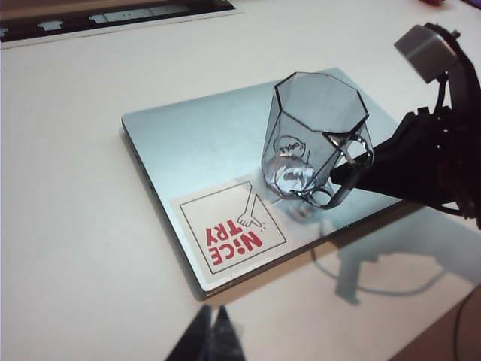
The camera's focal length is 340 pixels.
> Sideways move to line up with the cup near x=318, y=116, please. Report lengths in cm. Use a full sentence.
The left-right offset of the cup near x=318, y=116 with respect to the end effector is 7.2 cm right.
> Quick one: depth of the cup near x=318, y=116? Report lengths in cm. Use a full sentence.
In camera coordinates, the cup near x=318, y=116 has a depth of 31.3 cm.
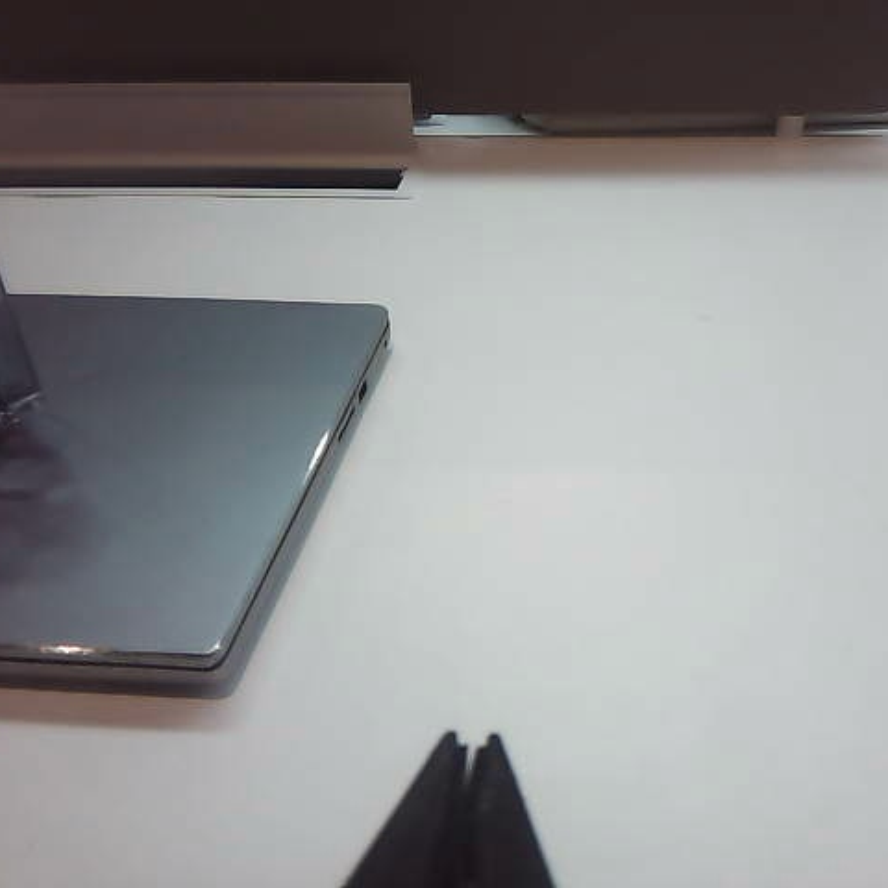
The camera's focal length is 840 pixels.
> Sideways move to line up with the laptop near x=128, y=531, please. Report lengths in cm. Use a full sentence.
The left-right offset of the laptop near x=128, y=531 with respect to the end effector is 14.0 cm left.
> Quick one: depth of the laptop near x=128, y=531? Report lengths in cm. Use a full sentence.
In camera coordinates, the laptop near x=128, y=531 has a depth of 28.9 cm.
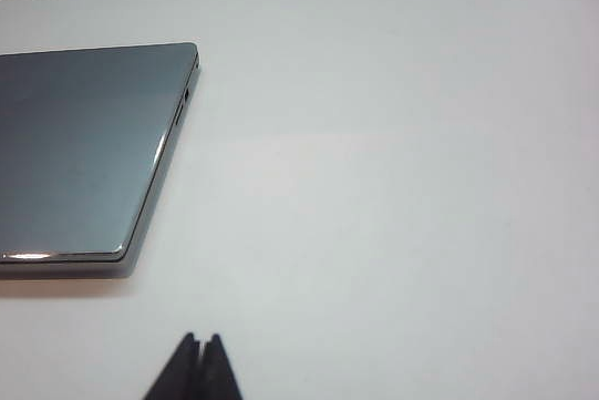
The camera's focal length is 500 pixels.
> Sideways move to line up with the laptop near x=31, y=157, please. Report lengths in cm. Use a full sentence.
The left-right offset of the laptop near x=31, y=157 with respect to the end effector is 13.5 cm left.
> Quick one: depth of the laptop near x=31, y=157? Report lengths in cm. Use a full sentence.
In camera coordinates, the laptop near x=31, y=157 has a depth of 32.0 cm.
